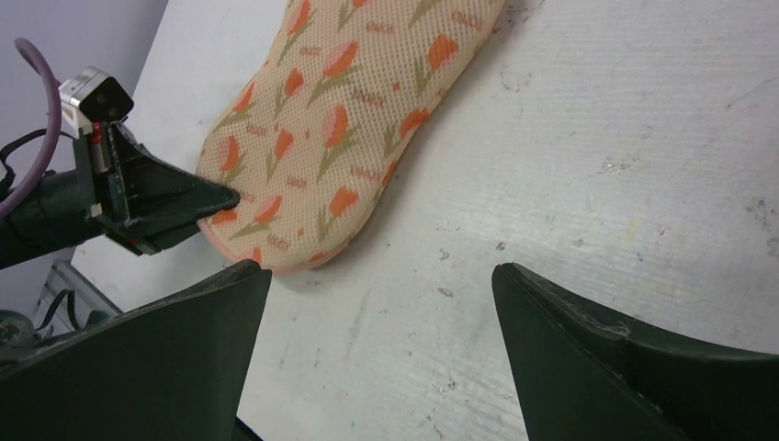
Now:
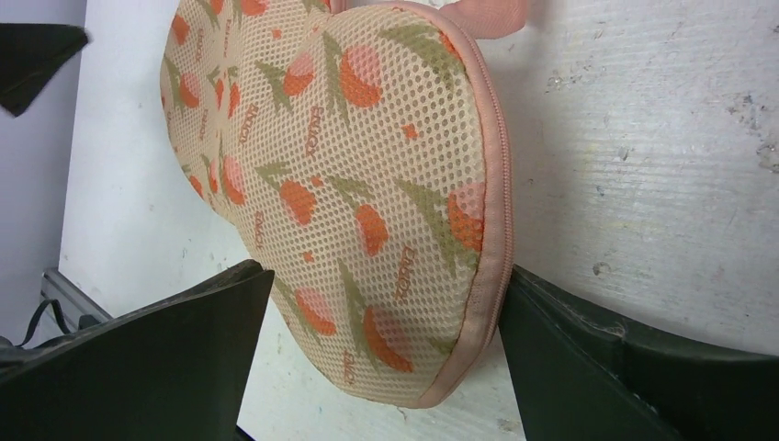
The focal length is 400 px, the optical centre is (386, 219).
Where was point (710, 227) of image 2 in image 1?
[728, 296]
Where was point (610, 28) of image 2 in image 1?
[656, 132]
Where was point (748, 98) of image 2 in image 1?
[761, 202]
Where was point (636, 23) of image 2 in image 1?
[677, 132]
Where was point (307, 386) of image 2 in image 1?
[342, 400]
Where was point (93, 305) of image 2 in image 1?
[105, 301]
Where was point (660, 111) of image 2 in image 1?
[692, 201]
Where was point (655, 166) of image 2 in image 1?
[686, 243]
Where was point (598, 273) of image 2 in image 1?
hidden
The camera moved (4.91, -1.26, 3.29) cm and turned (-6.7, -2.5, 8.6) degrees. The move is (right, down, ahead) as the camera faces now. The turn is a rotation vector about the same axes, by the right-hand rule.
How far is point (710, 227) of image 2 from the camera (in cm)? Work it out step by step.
In image 1: (728, 296)
Lens distortion: small
Corrected for the turn = (728, 296) rotated by (6.7, 2.5, -8.6) degrees = (761, 196)
Shift in x = 761 - 710 = 51 px
Pixels from centre = 761 - 386 = 375 px
Depth = (focal length × move right - pixels from centre × move ahead) / shift = (400 × 4.91 - 375 × 3.29) / 51 = (1964 - 1233.75) / 51 = 730.25 / 51 = 14.3 cm
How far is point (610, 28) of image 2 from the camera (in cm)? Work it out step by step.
In image 1: (656, 132)
Lens distortion: small
Corrected for the turn = (656, 132) rotated by (6.7, 2.5, -8.6) degrees = (673, 34)
Shift in x = 673 - 610 = 63 px
Pixels from centre = 673 - 386 = 287 px
Depth = (focal length × move right - pixels from centre × move ahead) / shift = (400 × 4.91 - 287 × 3.29) / 63 = (1964 - 944.23) / 63 = 1019.77 / 63 = 16.2 cm
